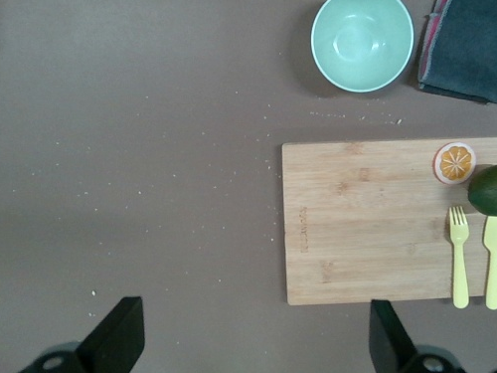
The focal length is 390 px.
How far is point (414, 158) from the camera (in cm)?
51.7
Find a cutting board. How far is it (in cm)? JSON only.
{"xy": [366, 204], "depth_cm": 52.8}
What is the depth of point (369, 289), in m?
0.557
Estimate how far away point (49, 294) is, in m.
0.559
